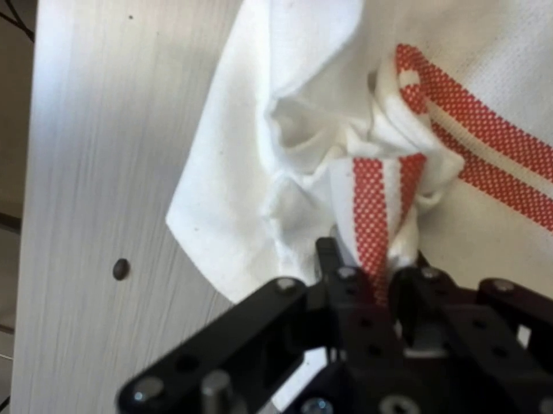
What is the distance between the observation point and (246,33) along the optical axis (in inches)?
6.22

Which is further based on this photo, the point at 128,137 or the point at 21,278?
the point at 21,278

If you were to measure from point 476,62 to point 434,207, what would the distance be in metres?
0.056

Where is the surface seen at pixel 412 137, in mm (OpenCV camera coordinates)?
(49, -25, 150)

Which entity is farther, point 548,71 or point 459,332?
point 548,71

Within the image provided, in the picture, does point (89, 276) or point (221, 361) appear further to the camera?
point (89, 276)

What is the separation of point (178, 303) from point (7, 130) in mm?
1289

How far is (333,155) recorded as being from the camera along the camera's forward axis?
0.151 m

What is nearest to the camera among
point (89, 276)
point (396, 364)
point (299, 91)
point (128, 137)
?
point (396, 364)

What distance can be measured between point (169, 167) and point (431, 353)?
13.0 centimetres

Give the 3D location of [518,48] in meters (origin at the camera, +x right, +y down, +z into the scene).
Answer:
(0.087, -0.057, 0.150)

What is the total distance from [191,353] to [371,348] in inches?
1.51

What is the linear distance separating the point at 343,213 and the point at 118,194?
0.357 feet

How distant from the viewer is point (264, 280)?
0.181 meters

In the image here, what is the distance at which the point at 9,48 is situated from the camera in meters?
1.151

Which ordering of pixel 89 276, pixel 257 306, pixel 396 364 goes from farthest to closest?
pixel 89 276 → pixel 257 306 → pixel 396 364

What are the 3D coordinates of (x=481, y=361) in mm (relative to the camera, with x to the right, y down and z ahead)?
(42, 32, 86)

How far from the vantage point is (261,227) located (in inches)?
6.94

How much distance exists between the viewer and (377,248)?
136mm

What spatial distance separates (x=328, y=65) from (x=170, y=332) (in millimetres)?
152

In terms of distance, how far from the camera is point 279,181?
0.164 m

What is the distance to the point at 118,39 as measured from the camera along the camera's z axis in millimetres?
170

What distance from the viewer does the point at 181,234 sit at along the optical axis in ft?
0.610
